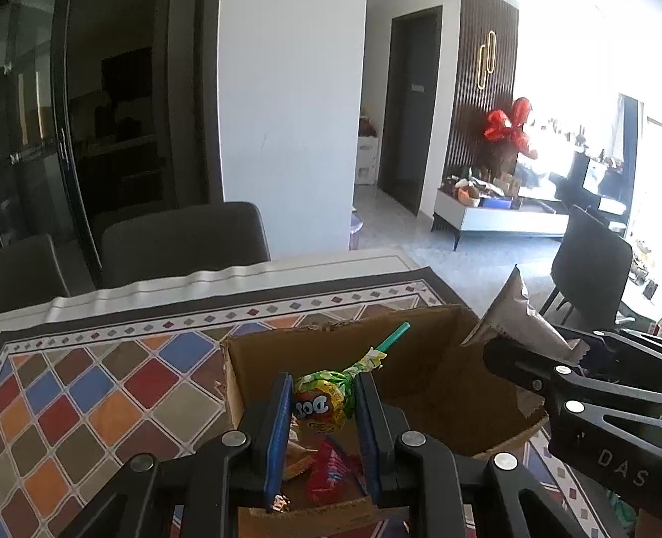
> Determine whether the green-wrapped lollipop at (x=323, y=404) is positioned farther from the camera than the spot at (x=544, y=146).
No.
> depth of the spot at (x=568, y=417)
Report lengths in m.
It's roughly 0.068 meters from the lens.
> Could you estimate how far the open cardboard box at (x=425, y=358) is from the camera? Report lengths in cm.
The open cardboard box at (x=425, y=358) sits about 31.2 centimeters away.
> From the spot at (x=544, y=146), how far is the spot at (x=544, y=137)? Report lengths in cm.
Roughly 9.3 centimeters.
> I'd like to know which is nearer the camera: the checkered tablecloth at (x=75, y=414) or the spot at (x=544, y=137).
I'd say the checkered tablecloth at (x=75, y=414).
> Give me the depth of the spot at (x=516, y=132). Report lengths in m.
2.046 meters.
